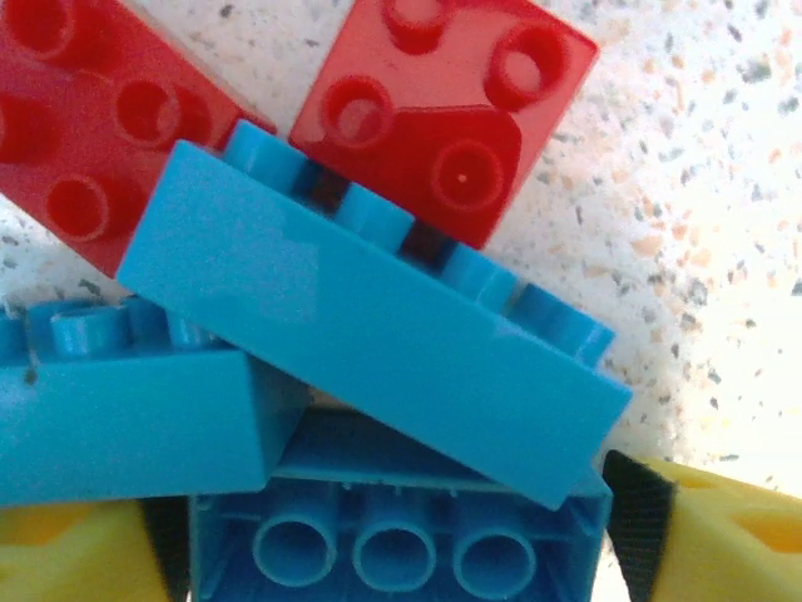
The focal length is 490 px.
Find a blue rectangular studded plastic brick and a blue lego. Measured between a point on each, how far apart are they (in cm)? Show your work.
Blue rectangular studded plastic brick: pixel (394, 523), depth ≈ 7.8 cm
Blue lego: pixel (474, 364), depth ≈ 6.0 cm
Offset across the image ≈ 3.0 cm
Depth offset = 7.8 - 6.0 = 1.8 cm
Total distance = √(offset across the image² + depth offset²) = √(3.0² + 1.8²) = 3.5 cm
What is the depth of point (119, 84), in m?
0.06
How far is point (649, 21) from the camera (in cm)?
8.0
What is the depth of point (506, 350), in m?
0.06
